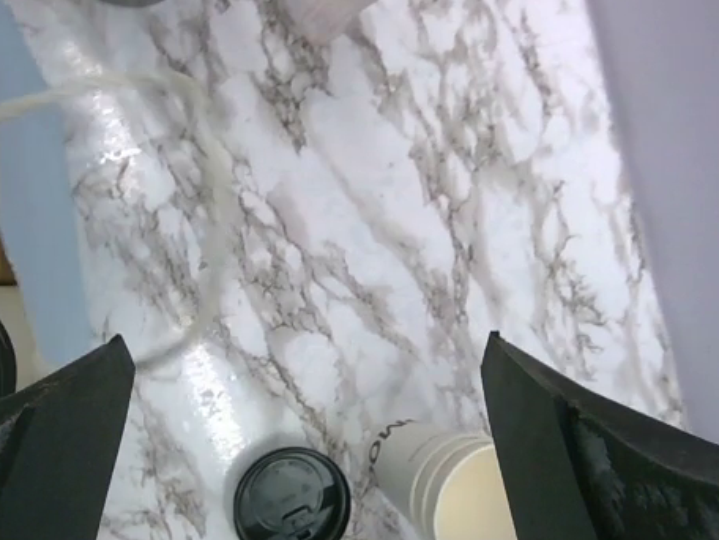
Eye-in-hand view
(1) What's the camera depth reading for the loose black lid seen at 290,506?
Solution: about 485 millimeters
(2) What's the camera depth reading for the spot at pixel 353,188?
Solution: about 518 millimeters
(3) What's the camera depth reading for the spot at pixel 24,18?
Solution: about 420 millimeters
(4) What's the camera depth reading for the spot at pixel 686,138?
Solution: about 574 millimeters
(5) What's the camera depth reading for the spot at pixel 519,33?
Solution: about 585 millimeters
